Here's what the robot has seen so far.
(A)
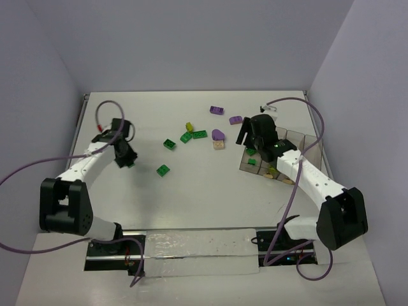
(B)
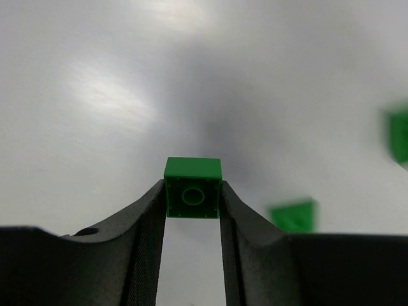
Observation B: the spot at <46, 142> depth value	7.7 inches
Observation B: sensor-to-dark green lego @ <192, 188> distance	5.4 inches
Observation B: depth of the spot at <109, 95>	7.3 inches
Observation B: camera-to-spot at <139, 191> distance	8.7 inches
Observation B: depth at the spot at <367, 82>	7.8 inches
